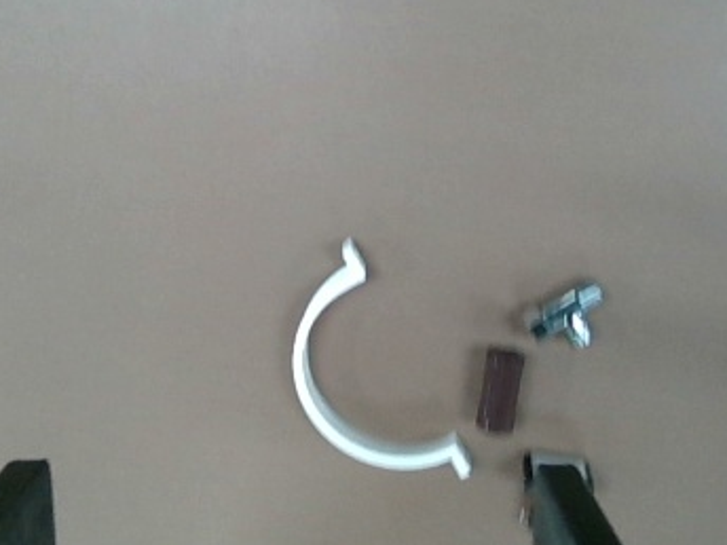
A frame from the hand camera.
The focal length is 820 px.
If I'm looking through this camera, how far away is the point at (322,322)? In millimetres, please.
Looks like 644 millimetres.
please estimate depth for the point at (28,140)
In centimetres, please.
Approximately 62.8 centimetres.
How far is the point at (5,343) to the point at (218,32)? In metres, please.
~0.311 metres
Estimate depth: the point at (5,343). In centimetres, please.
Looks like 67.2 centimetres.
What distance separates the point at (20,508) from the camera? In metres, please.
That's 0.139 metres.
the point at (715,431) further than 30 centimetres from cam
Yes
